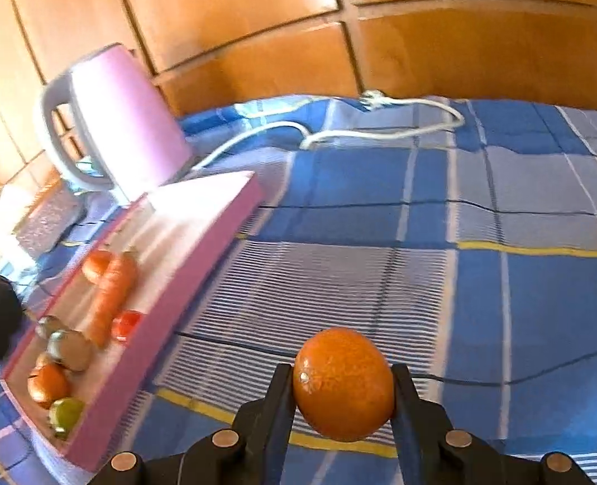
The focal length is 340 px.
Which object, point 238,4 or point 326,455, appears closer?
point 326,455

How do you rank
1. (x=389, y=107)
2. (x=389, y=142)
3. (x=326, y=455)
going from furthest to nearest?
1. (x=389, y=107)
2. (x=389, y=142)
3. (x=326, y=455)

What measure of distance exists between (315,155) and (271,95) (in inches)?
9.75

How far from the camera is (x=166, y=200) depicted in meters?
0.41

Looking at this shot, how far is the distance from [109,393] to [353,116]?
431 millimetres

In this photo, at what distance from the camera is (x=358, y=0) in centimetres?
39.5

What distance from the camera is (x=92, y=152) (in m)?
0.41

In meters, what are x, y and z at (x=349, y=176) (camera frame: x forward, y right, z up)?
(0.327, 0.048, 0.064)

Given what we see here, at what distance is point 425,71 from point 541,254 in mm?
352

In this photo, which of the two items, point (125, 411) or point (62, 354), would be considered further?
point (62, 354)

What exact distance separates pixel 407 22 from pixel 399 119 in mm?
160

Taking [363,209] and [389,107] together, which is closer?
[363,209]

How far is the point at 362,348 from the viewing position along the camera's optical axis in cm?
10.2

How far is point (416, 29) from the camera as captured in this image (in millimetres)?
396

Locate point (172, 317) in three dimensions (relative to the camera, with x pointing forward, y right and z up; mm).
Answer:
(238, -94, -53)

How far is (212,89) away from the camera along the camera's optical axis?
22.29 inches

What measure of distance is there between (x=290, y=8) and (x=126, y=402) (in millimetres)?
524

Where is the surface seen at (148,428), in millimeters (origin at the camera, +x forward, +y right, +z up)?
(179, -98, -113)

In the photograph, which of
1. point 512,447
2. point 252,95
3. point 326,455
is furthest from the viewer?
point 252,95

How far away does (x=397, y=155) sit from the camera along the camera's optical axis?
1.088ft

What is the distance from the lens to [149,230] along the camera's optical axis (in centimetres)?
38.7

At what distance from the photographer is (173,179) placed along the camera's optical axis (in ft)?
1.53

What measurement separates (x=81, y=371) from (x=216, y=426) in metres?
0.15
